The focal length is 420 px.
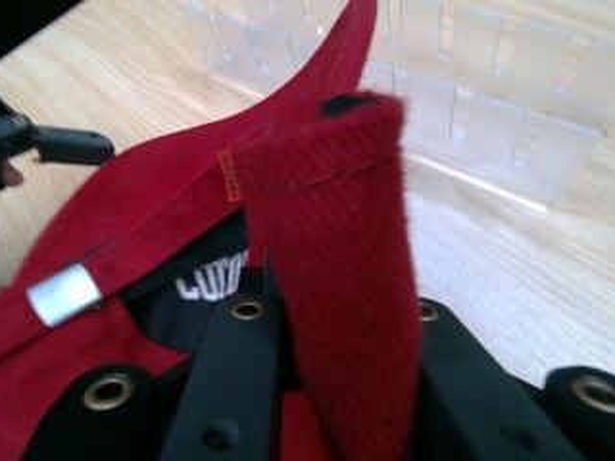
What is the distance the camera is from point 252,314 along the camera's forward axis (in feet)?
0.275

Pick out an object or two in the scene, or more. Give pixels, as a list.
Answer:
- metal buckle [66, 292]

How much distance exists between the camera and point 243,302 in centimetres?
8.5

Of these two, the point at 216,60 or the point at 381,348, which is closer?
the point at 381,348

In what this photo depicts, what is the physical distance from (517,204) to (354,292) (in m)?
0.250

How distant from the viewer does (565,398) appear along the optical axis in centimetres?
6.3

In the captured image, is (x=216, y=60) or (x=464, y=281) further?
(x=216, y=60)

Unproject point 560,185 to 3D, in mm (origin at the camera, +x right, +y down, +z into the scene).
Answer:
(149, -27, 257)

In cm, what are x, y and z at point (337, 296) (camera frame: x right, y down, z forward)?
(0.4, 1.0, 6.3)

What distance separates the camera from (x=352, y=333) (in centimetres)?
6.4

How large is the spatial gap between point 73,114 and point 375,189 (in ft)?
1.321

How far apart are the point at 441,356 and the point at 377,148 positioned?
1.50 inches

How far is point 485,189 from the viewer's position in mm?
284

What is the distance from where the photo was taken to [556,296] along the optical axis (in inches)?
9.75

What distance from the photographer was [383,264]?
0.061 metres

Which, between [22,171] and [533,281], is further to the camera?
[22,171]

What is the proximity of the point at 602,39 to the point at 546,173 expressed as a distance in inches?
3.04

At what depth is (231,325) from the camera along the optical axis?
7.7 cm
